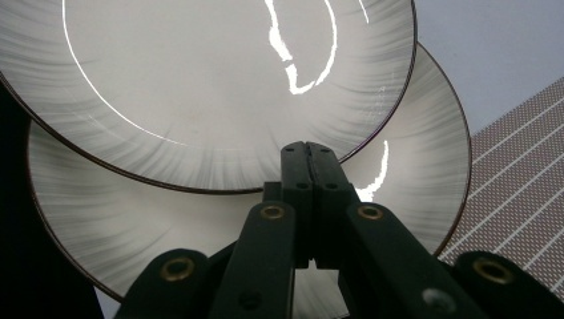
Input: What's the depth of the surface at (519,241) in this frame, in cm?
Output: Depth: 14.2 centimeters.
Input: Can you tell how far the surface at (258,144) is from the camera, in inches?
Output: 6.2 inches from the camera.
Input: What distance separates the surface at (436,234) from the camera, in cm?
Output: Looks like 10.2 centimeters.
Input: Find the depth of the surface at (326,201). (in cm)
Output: It's 7.8 centimeters away.
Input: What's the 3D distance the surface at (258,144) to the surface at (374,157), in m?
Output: Approximately 0.061 meters.
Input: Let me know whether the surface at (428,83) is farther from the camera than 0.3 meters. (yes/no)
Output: no
